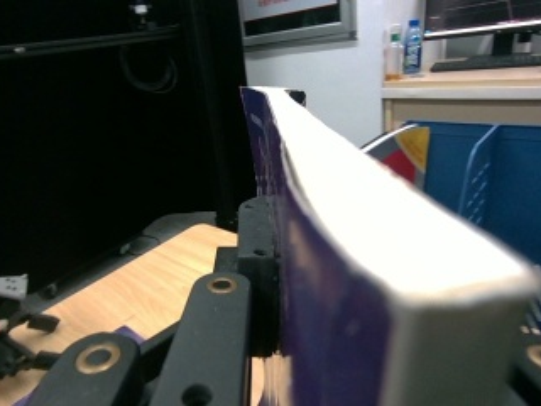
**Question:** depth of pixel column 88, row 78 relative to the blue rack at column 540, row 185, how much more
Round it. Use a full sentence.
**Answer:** Taking the blue rack at column 540, row 185 as the reference, pixel column 88, row 78 is farther away by 1.1 m.

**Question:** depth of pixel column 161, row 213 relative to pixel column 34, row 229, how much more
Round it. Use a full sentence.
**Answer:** Taking pixel column 34, row 229 as the reference, pixel column 161, row 213 is farther away by 0.5 m.

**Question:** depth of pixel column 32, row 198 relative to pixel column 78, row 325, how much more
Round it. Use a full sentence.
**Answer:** Taking pixel column 78, row 325 as the reference, pixel column 32, row 198 is farther away by 0.8 m.

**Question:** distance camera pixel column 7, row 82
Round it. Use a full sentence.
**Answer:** The distance from the camera to pixel column 7, row 82 comes out to 1.2 m.

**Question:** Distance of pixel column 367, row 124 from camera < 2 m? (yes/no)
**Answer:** Yes

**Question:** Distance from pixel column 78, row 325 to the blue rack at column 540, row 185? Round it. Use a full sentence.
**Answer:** The distance from the blue rack at column 540, row 185 to pixel column 78, row 325 is 0.6 m.

